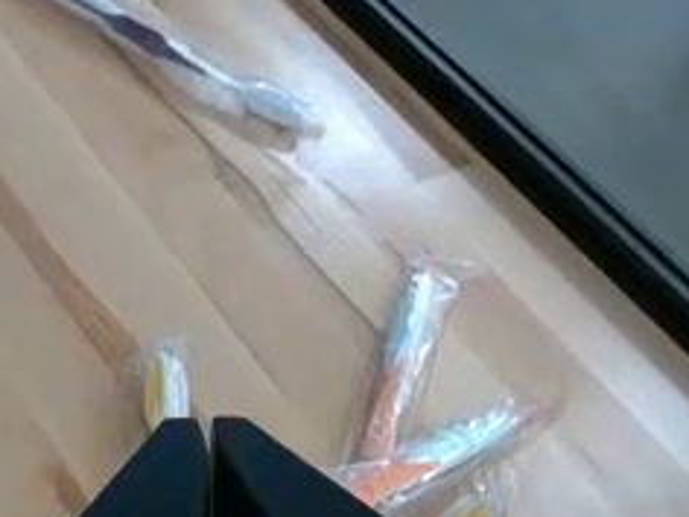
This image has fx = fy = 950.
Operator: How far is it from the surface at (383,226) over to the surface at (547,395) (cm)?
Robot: I'd say 10.0 cm.
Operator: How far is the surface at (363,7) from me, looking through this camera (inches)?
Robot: Its depth is about 20.9 in.
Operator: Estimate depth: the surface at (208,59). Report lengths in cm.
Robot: I'd say 47.6 cm.
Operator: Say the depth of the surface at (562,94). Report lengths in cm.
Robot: Roughly 226.7 cm.
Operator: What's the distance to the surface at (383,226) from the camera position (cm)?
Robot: Roughly 44.2 cm from the viewpoint.
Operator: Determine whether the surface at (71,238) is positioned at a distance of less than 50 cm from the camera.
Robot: Yes
